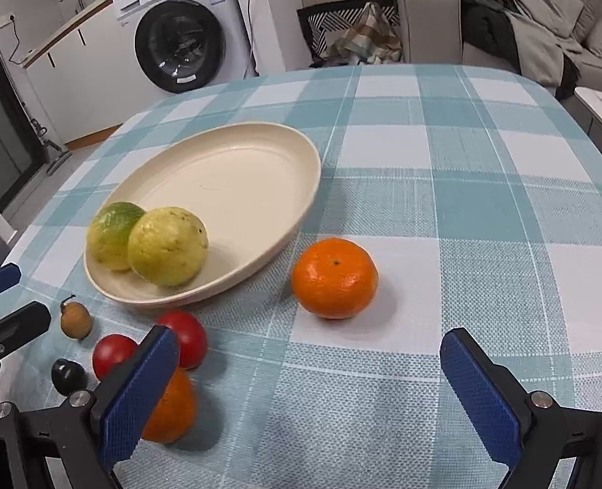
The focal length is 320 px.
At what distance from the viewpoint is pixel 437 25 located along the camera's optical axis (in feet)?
2.517

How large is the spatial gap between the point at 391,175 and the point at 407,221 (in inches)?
2.02

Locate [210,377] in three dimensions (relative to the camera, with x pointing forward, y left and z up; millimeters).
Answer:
(154, 48, -70)

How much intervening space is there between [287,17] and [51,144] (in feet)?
6.380

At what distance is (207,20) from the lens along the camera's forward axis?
104.0cm

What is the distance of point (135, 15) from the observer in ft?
3.422

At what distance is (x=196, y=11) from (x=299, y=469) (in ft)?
4.780

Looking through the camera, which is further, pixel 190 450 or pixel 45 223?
pixel 45 223

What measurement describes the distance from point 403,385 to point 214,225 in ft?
0.552

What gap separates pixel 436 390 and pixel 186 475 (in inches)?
4.99

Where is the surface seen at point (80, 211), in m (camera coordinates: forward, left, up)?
(0.314, 0.262, 0.038)

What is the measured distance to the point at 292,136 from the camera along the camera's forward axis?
25.3 centimetres

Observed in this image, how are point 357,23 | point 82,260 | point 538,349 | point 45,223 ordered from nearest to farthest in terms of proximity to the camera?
point 538,349 < point 82,260 < point 45,223 < point 357,23

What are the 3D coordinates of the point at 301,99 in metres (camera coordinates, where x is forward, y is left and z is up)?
(0.373, 0.000, 0.182)

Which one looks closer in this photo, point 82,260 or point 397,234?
point 397,234

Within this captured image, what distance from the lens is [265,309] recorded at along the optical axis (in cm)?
17.7

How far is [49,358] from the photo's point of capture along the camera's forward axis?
179 millimetres

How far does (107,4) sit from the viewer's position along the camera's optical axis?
3.487 ft

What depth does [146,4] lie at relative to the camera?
1.003m

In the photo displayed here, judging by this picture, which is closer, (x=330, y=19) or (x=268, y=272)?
(x=268, y=272)

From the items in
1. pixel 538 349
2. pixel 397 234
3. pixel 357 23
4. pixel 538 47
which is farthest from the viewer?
pixel 357 23

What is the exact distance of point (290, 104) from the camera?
1.193 feet

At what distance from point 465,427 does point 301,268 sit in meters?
0.109
